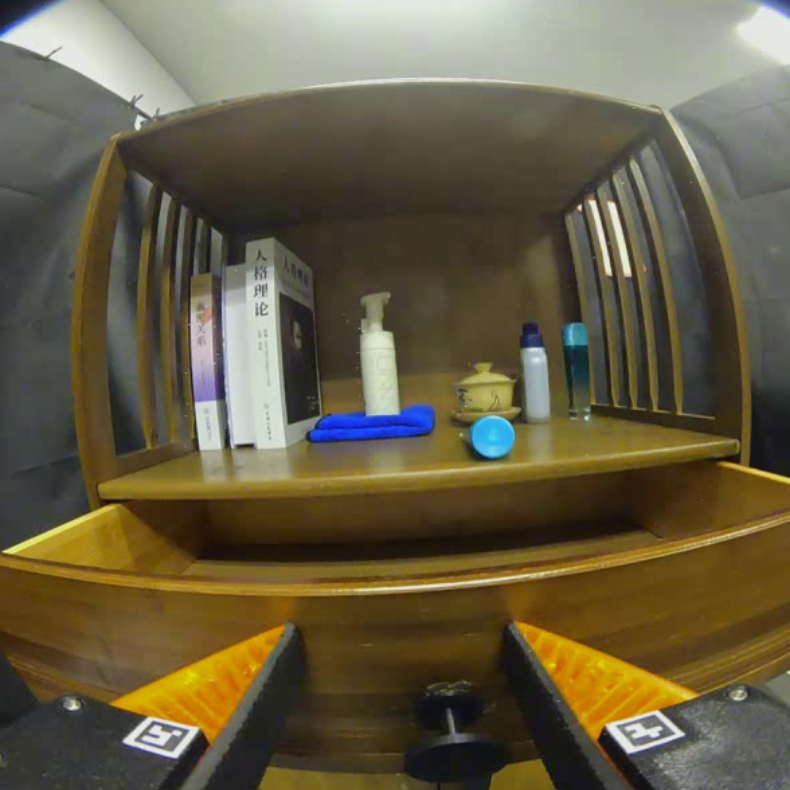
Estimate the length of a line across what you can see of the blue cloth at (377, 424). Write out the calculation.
Actual span ≈ 13.4 cm
Edge pixels: (310, 432), (433, 418)
Span in pixels = √((433 − 310)² + (432 − 418)²) = 124 px
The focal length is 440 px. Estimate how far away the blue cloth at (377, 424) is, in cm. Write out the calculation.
Depth = focal length × actual span / span in pixels = 440 × 13.4 / 124 = 47.5 cm
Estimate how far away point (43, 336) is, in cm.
69.2
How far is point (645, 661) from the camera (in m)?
0.137
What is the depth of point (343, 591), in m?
0.133
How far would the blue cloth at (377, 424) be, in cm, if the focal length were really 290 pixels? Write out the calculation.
Depth = focal length × actual span / span in pixels = 290 × 13.4 / 124 = 31.3 cm
